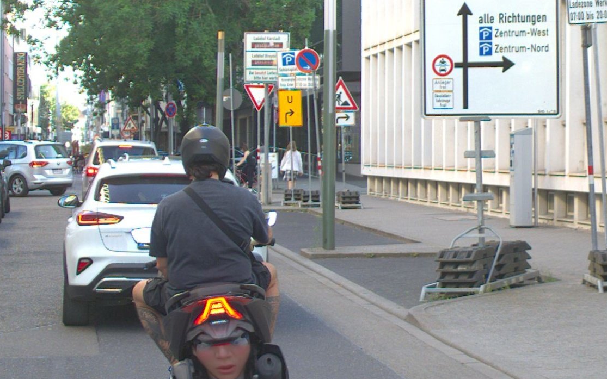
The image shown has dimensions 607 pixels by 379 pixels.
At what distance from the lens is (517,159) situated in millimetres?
35300

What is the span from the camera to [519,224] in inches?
1266

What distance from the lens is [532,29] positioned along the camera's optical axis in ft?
65.6

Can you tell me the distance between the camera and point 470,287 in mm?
19588

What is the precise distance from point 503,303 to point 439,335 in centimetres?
178

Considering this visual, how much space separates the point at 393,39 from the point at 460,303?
1294 inches

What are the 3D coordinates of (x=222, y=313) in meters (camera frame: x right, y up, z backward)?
(-0.39, -0.60, -9.10)

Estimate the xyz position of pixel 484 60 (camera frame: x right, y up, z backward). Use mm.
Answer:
(1967, 1402, -20248)

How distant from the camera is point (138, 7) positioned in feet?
211

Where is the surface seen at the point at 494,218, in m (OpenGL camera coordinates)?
(3.53, -0.54, -34.48)

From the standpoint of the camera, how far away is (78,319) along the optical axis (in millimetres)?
16804

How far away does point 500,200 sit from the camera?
124 feet

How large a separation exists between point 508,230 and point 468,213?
6.28 m

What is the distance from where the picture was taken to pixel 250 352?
899 centimetres

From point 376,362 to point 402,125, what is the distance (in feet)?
116

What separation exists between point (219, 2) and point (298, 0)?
2940mm

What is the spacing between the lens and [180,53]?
71014 millimetres
